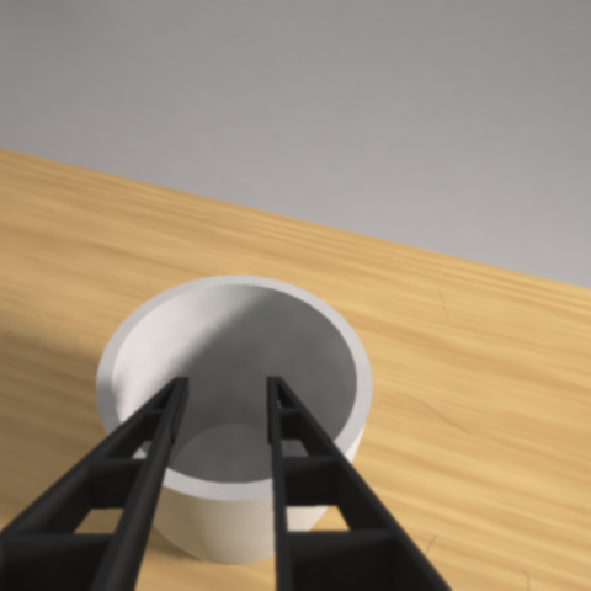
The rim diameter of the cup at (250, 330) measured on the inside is 7.8 cm.
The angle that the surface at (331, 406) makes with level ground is 85°.
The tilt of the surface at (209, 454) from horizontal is 0°.
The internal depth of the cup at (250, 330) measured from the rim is 7.8 cm.
